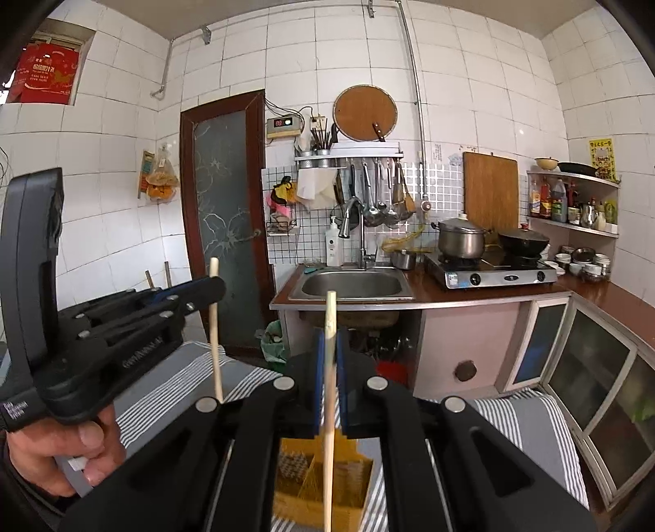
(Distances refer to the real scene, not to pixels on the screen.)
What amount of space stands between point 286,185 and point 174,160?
3.093 feet

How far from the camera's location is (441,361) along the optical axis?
3.395 ft

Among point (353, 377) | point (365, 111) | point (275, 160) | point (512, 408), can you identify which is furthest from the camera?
point (275, 160)

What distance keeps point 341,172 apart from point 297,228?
412 millimetres

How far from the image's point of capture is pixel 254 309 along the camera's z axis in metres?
1.691

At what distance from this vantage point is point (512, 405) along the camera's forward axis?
36.0 centimetres

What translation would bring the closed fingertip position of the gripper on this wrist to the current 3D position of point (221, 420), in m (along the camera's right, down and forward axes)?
(-0.034, 0.011, -0.066)

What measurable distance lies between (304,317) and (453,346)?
70.4cm

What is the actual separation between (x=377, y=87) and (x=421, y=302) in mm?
1231

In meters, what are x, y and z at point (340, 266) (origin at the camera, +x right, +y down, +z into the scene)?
(0.075, -0.016, 1.440)

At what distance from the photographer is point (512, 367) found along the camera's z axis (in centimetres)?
96.6

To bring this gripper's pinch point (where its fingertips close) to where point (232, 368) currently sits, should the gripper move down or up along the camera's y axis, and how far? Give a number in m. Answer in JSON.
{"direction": "down", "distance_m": 0.213}

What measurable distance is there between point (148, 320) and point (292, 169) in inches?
56.58

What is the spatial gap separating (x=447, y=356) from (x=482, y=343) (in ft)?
0.639

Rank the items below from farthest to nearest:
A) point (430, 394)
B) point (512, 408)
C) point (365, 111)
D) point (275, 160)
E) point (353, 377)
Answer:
point (275, 160), point (365, 111), point (430, 394), point (512, 408), point (353, 377)

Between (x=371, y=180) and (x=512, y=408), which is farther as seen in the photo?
(x=371, y=180)

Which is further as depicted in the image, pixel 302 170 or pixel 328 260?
pixel 328 260

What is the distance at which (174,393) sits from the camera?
452 millimetres

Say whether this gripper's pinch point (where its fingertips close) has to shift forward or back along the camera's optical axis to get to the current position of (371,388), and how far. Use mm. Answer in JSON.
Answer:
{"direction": "back", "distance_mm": 54}

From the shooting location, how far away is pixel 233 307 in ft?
5.632

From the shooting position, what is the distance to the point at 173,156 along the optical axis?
1405 mm

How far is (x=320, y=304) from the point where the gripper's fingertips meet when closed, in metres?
0.837

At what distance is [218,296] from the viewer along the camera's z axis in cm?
16.7

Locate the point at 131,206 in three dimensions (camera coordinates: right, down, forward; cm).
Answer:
(-129.2, -40.9, 125.1)

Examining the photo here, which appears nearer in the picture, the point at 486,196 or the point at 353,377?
the point at 353,377

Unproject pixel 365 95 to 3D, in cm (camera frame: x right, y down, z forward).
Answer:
(22.2, -100.9, 120.6)

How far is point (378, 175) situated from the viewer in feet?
4.259
